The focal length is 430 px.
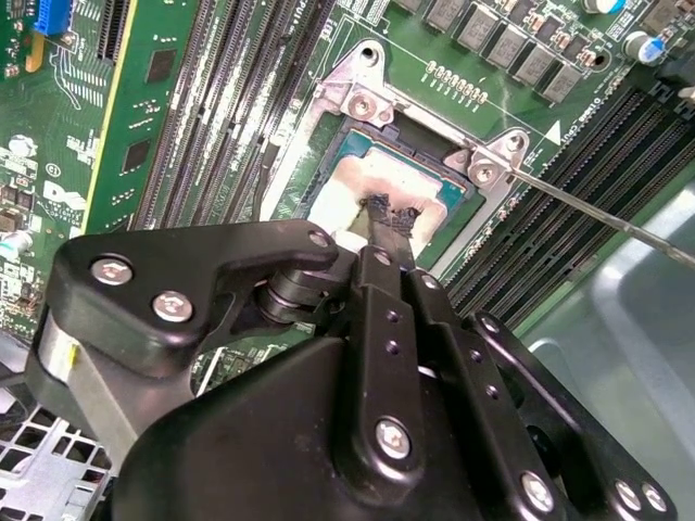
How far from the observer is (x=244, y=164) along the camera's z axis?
14.9cm

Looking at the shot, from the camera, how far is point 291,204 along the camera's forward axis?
15.7cm

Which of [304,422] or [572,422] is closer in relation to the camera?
[304,422]

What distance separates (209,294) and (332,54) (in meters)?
0.09

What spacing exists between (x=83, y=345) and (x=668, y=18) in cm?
16.5

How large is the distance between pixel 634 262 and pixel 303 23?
0.477 feet

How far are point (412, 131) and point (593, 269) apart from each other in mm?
95

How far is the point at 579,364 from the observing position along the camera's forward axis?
0.16 metres

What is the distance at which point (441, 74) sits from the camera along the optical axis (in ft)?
0.43

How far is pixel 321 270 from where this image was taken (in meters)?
0.11

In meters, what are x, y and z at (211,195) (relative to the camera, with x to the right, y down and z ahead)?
(-0.049, -0.023, 0.156)

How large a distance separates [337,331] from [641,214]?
128 mm

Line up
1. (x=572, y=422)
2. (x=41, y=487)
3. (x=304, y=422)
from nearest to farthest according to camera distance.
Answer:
1. (x=304, y=422)
2. (x=572, y=422)
3. (x=41, y=487)

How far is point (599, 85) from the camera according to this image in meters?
0.13

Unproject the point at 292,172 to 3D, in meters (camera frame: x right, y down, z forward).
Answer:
(-0.018, -0.030, 0.151)

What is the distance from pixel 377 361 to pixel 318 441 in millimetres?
18

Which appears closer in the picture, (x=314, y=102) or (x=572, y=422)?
(x=572, y=422)

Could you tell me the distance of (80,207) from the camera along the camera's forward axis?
16.4 centimetres

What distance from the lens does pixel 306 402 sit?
0.226 ft

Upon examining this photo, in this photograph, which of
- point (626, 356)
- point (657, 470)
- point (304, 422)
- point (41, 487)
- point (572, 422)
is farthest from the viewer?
point (41, 487)

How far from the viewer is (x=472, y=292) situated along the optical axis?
0.18m

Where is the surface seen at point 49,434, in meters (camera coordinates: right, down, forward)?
(-0.166, 0.099, 0.239)

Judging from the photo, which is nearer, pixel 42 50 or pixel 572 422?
pixel 572 422
